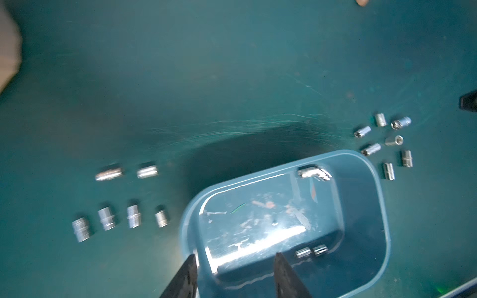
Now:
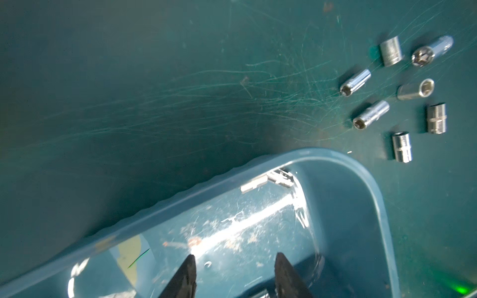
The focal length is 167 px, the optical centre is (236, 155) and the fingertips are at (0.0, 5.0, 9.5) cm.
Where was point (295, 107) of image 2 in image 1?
[331, 139]
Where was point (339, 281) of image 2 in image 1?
[354, 248]
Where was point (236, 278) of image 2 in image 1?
[289, 235]
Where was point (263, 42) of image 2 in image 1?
[318, 105]
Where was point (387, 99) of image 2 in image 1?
[379, 143]
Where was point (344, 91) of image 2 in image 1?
[356, 135]
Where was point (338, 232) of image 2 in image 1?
[355, 209]
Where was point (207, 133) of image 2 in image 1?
[285, 143]
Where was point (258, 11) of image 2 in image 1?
[316, 91]
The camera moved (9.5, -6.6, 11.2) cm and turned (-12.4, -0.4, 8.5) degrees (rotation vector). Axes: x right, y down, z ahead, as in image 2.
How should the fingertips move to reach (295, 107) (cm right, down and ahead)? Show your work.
Same point in image 1: (331, 139)
Lens distortion: small
With the camera's turn undone = (331, 139) rotated by (12.4, 0.4, -8.5) degrees = (332, 86)
Disparity in x = 332 - 295 = 37 px
Pixels from centre = 332 - 236 = 96 px
Depth = (focal length * move right - pixels from centre * move ahead) / disparity = (167 * 9.5 - 96 * 11.2) / 37 = (1586.5 - 1075.2) / 37 = 511.3 / 37 = 13.8 cm
Right of the camera: about 4.9 cm
Down from the camera: about -3.7 cm
From the fingertips = (right, down, depth) - fingertips = (4.9, -3.7, 13.8) - (0.0, 5.0, 9.5) = (4.9, -8.7, 4.3) cm
Would the fingertips close on that exact spot? no
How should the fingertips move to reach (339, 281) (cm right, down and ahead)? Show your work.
Same point in image 1: (354, 248)
Lens distortion: small
With the camera's turn undone = (354, 248) rotated by (12.4, 0.4, -8.5) degrees = (355, 189)
Disparity in y = 189 - 281 = -92 px
Pixels from centre = 189 - 155 = 34 px
Depth = (focal length * move down - pixels from centre * move ahead) / disparity = (167 * (-6.6) - 34 * 11.2) / (-92) = (-1102.2 - 380.8) / (-92) = -1483 / (-92) = 16.1 cm
Right of the camera: about 10.0 cm
Down from the camera: about 11.4 cm
From the fingertips = (right, down, depth) - fingertips = (10.0, 11.4, 16.1) - (0.0, 5.0, 9.5) = (10.0, 6.4, 6.6) cm
Would the fingertips close on that exact spot? no
